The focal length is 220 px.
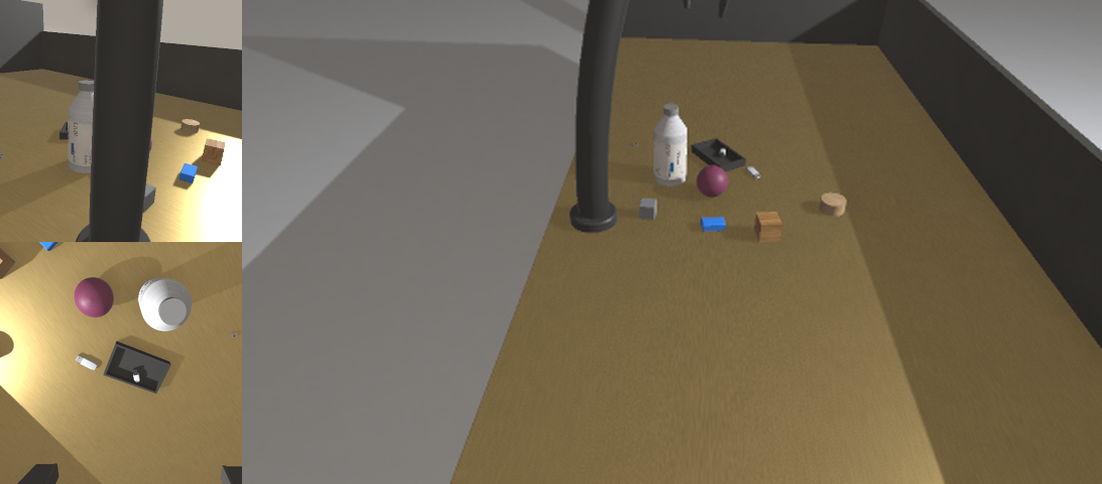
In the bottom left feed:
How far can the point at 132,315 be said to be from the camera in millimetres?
403

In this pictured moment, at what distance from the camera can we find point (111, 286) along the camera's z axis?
386mm

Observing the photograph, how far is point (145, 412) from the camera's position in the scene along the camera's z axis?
1.582ft

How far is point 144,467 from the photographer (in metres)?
0.544

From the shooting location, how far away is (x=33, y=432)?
0.514m

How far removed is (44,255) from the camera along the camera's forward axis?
0.373 m

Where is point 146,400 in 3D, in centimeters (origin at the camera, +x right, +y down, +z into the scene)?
(5.7, 8.1, 47.1)

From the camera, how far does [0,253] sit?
1.161 ft

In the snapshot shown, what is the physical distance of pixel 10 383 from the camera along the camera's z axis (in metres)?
0.468

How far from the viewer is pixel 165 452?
524 millimetres
